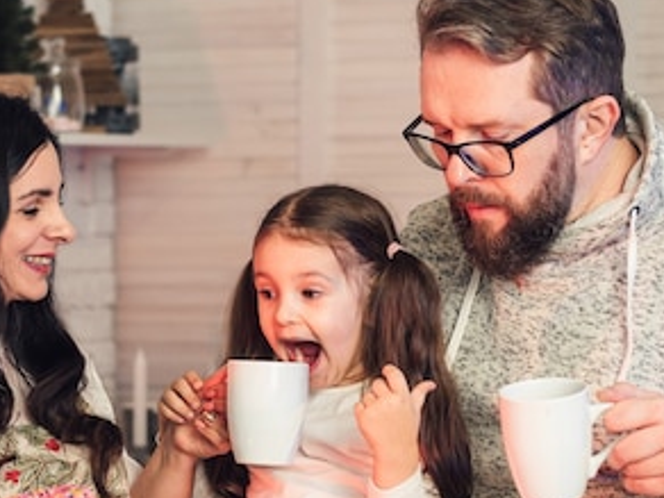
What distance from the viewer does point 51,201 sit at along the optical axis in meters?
2.15

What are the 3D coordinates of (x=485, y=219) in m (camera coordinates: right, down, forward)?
(0.18, -0.03, 2.14)

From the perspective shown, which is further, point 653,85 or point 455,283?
point 653,85

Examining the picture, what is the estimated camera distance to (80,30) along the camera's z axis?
144 inches

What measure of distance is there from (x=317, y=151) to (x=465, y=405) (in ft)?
5.59

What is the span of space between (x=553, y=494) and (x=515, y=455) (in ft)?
0.17

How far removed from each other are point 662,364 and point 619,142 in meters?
0.28

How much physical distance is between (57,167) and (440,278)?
497 mm

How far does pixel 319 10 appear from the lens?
386 centimetres

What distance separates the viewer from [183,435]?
7.26 feet

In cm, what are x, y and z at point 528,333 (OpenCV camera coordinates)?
(23, 10, 219)

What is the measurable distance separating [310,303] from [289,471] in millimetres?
202

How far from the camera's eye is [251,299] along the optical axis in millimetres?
2295

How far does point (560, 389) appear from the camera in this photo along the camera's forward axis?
73.7 inches

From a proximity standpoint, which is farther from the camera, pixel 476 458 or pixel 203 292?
pixel 203 292

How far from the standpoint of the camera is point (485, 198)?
2123 millimetres

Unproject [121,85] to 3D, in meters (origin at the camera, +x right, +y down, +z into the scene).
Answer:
(-0.43, -0.34, 3.75)

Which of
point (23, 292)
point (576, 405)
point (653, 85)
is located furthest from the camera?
point (653, 85)

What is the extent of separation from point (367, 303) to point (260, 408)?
265 mm

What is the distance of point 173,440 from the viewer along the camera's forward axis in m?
2.22

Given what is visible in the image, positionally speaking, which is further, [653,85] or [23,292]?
[653,85]

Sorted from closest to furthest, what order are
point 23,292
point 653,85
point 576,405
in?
point 576,405, point 23,292, point 653,85

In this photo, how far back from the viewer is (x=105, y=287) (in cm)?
400
